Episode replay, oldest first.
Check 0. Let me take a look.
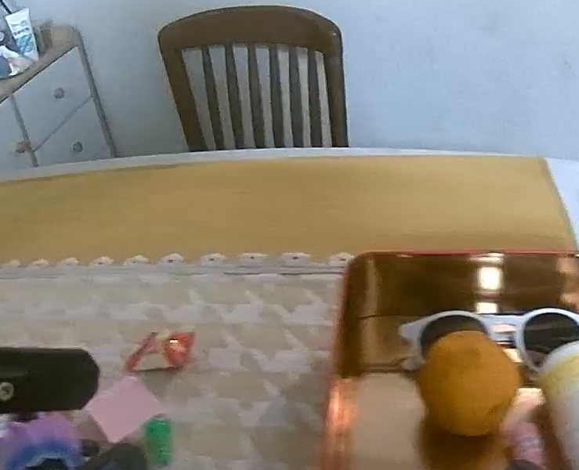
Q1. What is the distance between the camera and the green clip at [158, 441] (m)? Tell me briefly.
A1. Close to 0.318 m.

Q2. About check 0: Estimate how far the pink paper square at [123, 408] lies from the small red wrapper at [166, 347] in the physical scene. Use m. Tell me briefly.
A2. Around 0.048 m, point to point.

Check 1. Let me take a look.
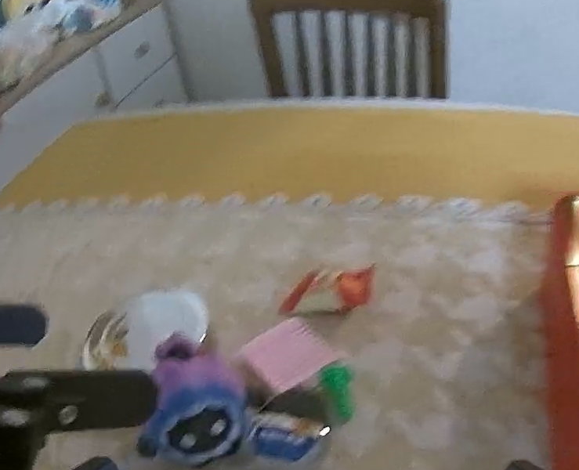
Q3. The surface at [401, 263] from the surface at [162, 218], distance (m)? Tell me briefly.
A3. Best guess: 0.195 m.

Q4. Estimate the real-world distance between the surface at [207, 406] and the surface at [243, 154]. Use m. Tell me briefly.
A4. Just about 0.309 m.

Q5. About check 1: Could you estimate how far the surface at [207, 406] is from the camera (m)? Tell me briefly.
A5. Approximately 0.243 m.

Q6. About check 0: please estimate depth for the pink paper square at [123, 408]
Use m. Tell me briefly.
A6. Around 0.343 m.

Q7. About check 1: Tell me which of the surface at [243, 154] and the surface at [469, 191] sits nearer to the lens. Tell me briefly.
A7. Closer: the surface at [469, 191]

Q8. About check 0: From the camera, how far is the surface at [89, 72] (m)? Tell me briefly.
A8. The depth is 1.293 m.

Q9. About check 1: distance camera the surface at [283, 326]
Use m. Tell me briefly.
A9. Close to 0.320 m.

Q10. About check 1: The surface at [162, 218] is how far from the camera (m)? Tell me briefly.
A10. 0.452 m.

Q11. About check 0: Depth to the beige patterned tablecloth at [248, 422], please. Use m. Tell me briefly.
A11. It's about 0.330 m away.

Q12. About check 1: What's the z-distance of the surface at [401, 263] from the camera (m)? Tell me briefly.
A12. About 0.360 m.

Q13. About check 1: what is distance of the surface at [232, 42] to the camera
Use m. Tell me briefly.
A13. Estimated at 1.270 m.

